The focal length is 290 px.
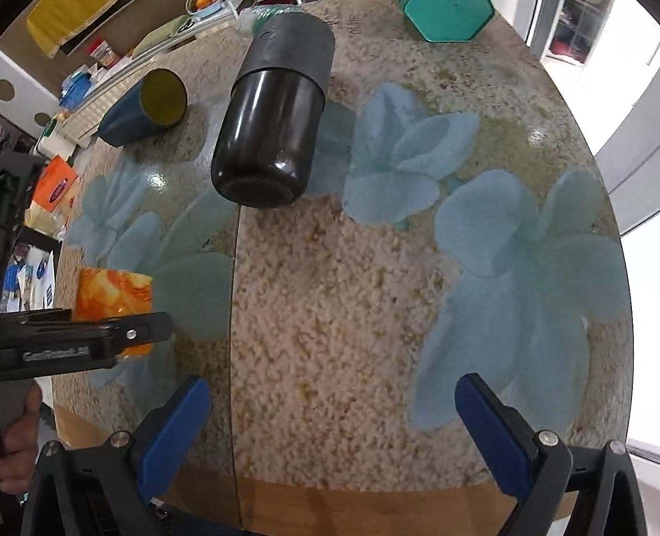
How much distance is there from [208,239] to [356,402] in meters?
0.17

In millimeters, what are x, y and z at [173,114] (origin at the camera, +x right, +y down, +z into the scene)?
(-182, -183, 271)

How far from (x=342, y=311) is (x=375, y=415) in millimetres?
72

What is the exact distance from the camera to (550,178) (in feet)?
0.60

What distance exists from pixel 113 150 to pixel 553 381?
0.55 metres

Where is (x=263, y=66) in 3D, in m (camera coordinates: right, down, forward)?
(-0.047, -0.144, 0.168)

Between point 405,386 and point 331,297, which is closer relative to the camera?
point 405,386

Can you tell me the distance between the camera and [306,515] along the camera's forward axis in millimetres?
154

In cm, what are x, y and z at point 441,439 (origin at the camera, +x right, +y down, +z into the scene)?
(7.2, 10.9, 15.4)

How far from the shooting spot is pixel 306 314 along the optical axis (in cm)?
19.3

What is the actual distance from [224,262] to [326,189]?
0.10 metres

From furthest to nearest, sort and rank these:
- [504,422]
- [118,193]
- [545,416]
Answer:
1. [118,193]
2. [545,416]
3. [504,422]

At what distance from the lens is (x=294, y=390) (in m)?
0.18

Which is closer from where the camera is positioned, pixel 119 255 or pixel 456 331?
pixel 456 331

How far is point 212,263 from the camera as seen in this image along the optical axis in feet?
0.72

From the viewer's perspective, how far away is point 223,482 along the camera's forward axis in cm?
17.2

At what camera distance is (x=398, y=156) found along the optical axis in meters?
0.21

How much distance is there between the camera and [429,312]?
0.18 meters

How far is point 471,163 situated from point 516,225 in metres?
0.06

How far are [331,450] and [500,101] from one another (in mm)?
326

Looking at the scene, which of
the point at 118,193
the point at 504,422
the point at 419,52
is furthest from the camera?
the point at 118,193

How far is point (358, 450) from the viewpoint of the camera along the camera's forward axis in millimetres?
163

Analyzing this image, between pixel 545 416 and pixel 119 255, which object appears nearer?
pixel 545 416
